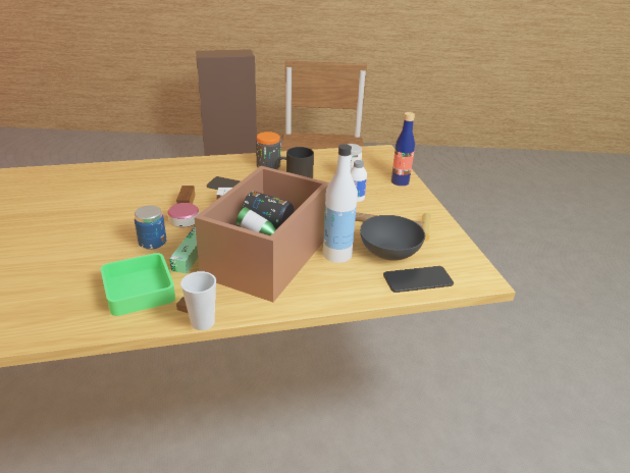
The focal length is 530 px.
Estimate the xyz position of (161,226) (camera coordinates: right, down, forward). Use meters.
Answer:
(-0.390, -0.025, 1.355)

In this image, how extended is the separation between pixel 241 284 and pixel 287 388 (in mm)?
928

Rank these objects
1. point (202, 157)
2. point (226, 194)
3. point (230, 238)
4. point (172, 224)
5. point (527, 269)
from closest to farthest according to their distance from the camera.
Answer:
1. point (230, 238)
2. point (226, 194)
3. point (172, 224)
4. point (202, 157)
5. point (527, 269)

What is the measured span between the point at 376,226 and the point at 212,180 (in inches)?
22.30

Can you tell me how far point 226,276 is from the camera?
124.2 centimetres

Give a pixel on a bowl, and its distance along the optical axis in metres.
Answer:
(391, 237), 1.445 metres

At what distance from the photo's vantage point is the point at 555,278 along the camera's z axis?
8.799 ft

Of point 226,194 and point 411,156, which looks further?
point 411,156

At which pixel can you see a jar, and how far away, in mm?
(150, 227), 1333 mm

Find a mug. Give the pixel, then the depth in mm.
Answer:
[299,163], 1627 mm

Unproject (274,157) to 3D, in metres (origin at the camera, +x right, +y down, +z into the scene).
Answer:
(-0.132, -0.259, 1.747)

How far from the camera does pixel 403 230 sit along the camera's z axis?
144.0 centimetres

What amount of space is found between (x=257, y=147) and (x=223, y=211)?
0.517m

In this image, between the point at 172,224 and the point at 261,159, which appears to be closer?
the point at 172,224

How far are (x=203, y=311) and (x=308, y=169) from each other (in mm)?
690

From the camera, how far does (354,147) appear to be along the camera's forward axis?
5.533 ft

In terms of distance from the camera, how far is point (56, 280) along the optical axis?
125.4cm

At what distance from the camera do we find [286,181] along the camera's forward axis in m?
1.394

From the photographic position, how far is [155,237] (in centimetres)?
135.3

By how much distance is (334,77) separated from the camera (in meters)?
2.766
